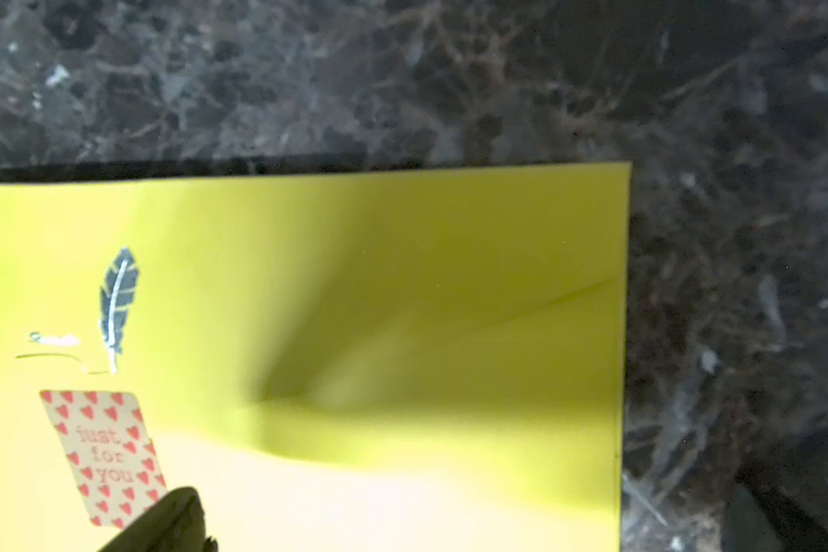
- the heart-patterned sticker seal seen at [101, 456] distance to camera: 4.7 inches
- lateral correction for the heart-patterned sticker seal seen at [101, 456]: left: 3.3 inches
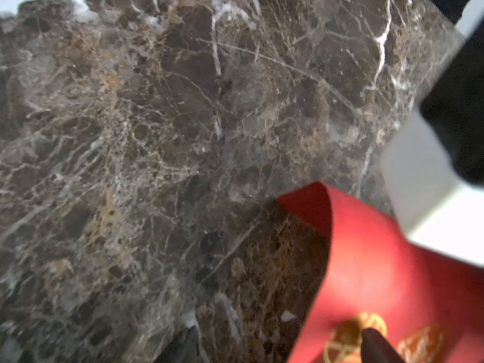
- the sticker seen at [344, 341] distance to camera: 3.8 inches
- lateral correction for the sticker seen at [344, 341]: right: 1.0 inches
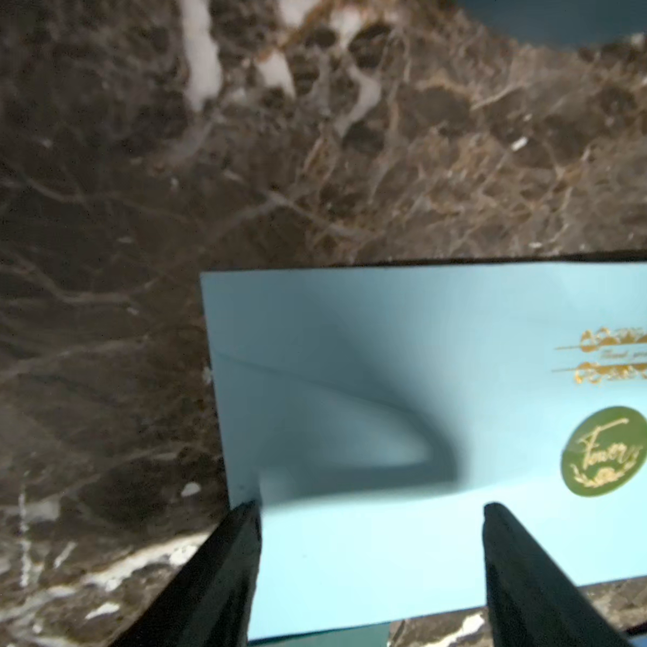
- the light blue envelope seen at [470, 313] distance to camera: 3.5 inches
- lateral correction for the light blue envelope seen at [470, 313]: right: 1.0 inches
